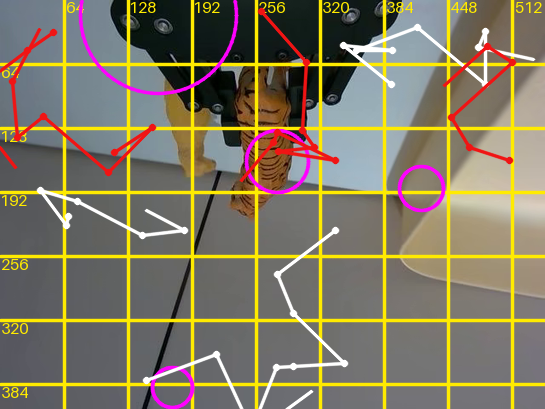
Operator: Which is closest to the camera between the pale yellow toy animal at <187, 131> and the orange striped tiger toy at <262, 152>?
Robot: The orange striped tiger toy
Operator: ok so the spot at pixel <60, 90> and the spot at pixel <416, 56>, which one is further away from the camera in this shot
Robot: The spot at pixel <60, 90>
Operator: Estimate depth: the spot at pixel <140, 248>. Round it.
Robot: About 0.31 meters
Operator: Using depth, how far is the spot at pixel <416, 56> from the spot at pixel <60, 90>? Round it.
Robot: About 0.29 meters
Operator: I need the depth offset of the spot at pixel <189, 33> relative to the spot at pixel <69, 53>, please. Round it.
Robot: About -0.15 meters
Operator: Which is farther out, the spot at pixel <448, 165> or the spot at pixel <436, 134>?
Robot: The spot at pixel <436, 134>
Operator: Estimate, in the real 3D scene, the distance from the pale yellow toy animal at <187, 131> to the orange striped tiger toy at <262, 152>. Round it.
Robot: About 0.09 meters
